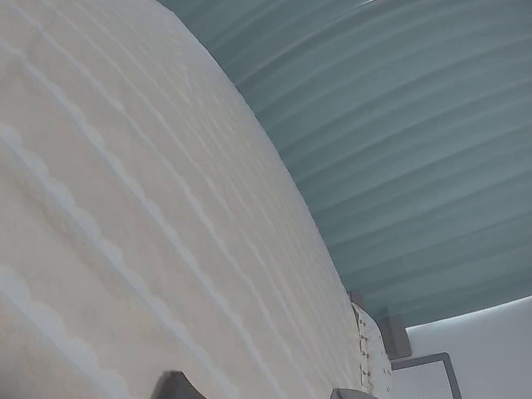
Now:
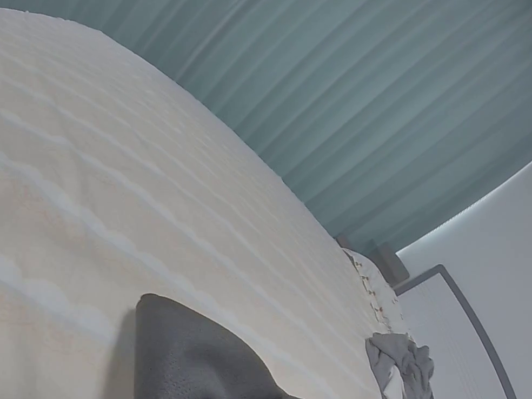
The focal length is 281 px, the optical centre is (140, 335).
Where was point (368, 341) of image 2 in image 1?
[336, 391]
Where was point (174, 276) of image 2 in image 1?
[50, 182]
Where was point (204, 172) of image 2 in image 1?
[191, 141]
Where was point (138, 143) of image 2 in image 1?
[116, 85]
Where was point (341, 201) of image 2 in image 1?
[365, 257]
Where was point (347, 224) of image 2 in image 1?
[366, 282]
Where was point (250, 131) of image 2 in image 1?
[294, 157]
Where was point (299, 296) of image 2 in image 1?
[252, 296]
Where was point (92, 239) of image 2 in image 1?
out of view
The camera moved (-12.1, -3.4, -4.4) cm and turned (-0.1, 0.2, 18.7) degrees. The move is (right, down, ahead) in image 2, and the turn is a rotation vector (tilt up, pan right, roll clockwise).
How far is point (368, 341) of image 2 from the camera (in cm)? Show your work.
Same point in image 1: (336, 391)
Lens distortion: too large to triangulate
Depth by eye: about 57.8 cm
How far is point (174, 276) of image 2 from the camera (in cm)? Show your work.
Same point in image 1: (50, 182)
Lens distortion: too large to triangulate
Depth by eye: about 21.9 cm
